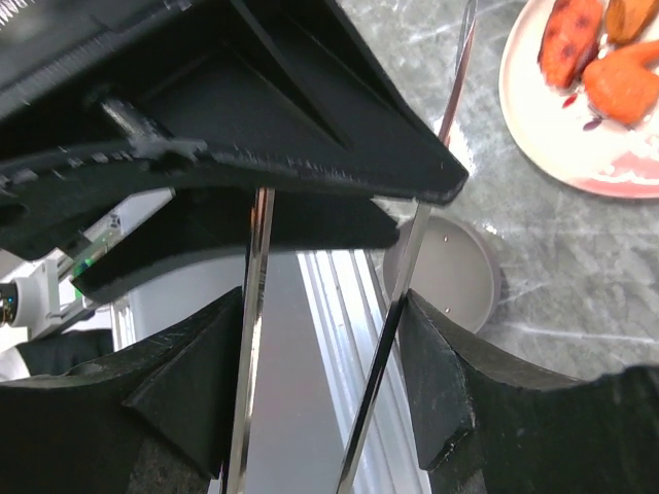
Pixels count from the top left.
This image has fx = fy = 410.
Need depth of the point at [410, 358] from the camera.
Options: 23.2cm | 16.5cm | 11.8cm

11.8cm

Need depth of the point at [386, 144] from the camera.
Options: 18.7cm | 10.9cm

10.9cm

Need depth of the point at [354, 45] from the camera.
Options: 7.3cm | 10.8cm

10.8cm

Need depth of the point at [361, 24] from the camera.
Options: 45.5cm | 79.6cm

45.5cm

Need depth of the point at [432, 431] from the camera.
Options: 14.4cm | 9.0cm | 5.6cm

9.0cm

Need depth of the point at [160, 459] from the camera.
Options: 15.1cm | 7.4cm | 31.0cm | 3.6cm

7.4cm

